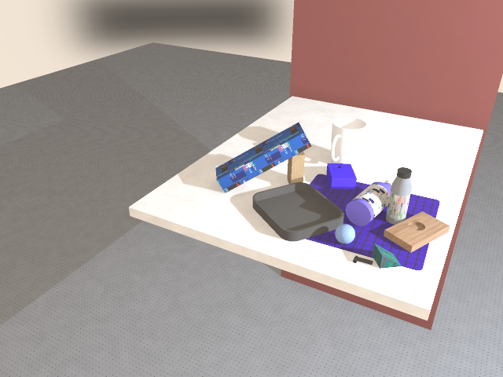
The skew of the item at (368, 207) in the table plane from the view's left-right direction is 51°.
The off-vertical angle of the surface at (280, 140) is 61°.
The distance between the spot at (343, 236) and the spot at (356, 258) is 5.7 centimeters.
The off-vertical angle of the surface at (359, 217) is 0°.
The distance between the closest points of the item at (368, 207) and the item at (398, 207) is 0.6 centimeters.
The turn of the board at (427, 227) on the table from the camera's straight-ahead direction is 55°.
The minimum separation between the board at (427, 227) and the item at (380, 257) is 3.3 centimeters.
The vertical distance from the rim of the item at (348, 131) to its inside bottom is 11.6 centimeters.
